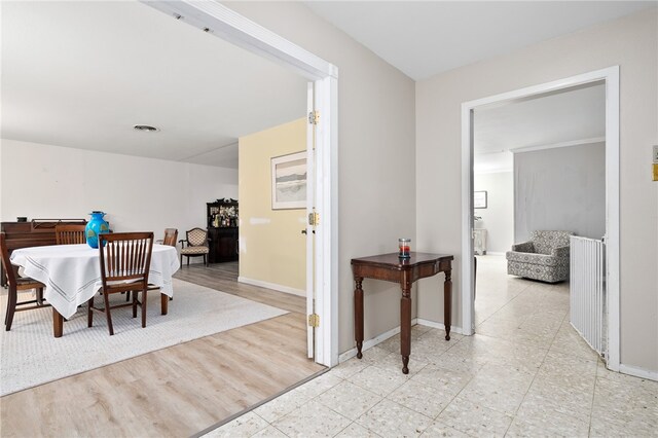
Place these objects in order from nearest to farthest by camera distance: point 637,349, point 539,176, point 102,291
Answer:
1. point 637,349
2. point 102,291
3. point 539,176

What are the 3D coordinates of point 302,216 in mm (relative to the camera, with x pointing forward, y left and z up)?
(4477, 368, 36)

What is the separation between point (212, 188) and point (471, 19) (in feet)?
23.5

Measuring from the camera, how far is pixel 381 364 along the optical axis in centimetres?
232

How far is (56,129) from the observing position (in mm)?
4871

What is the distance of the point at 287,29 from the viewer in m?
2.04

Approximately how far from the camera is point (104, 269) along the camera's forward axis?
3008mm

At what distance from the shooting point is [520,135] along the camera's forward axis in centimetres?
554

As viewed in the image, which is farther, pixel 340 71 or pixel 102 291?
pixel 102 291

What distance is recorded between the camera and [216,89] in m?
3.52

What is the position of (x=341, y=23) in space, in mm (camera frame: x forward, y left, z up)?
(2318, -94, 1425)

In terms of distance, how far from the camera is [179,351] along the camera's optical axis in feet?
8.53

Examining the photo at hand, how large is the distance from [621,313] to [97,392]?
11.5 feet

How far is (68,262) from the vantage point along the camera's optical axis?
115 inches

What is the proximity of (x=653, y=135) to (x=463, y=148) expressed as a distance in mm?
1226

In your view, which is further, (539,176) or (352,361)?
(539,176)

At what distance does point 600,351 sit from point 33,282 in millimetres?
5106

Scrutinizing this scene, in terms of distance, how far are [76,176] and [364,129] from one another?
6286mm

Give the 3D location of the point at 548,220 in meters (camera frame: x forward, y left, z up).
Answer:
(6.27, -4.32, -0.03)

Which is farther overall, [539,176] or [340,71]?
[539,176]

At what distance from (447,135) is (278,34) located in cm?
183

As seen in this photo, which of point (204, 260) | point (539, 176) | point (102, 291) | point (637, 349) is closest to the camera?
point (637, 349)

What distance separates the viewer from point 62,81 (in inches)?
126
